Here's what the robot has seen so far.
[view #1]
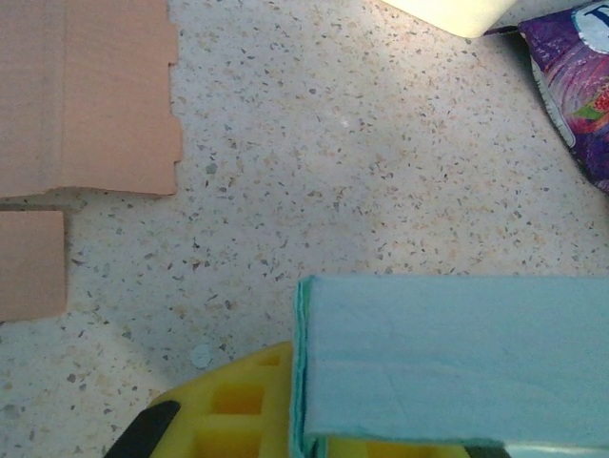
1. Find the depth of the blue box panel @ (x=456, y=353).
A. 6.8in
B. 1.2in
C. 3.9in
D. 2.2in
D.
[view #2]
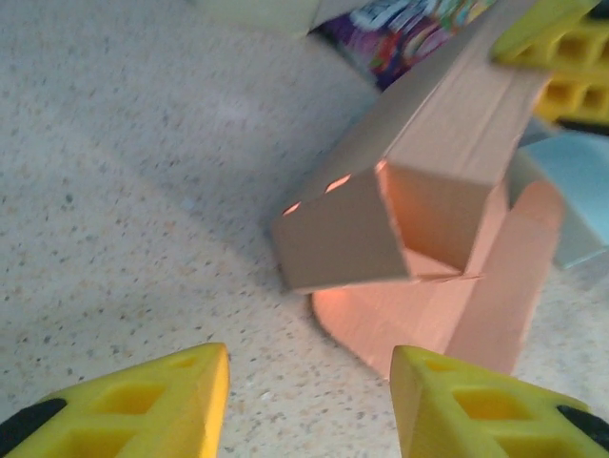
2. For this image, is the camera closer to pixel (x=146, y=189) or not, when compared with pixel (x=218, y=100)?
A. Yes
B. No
A.
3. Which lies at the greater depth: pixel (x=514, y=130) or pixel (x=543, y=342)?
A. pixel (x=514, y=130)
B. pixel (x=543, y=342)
B.
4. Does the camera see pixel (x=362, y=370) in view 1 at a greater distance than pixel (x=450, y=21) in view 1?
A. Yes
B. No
B.
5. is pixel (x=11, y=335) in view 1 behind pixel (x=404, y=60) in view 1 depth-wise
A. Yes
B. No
B.
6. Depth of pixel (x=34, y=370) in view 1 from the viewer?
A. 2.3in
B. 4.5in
B.
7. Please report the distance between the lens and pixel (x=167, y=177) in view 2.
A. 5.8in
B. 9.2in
B.
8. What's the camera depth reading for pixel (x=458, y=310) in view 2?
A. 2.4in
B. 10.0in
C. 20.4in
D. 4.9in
B.
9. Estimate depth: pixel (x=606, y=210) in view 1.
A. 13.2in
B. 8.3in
B.
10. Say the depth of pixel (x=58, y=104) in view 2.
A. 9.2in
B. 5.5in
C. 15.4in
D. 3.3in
A.
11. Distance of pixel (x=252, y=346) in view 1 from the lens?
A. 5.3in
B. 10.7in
A.
